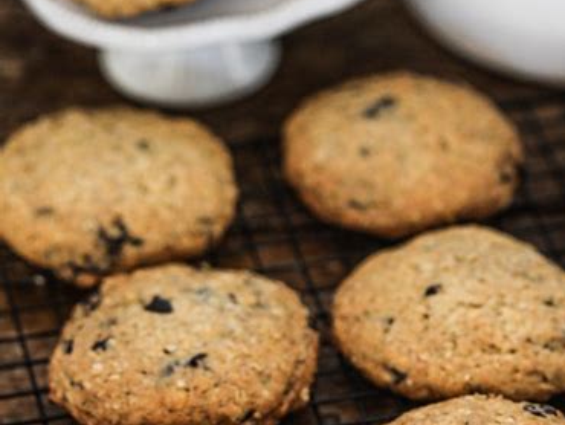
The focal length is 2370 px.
length of the pedestal base of cake stand = 0.063 m
the pedestal base of cake stand distance from viewpoint = 0.879 m
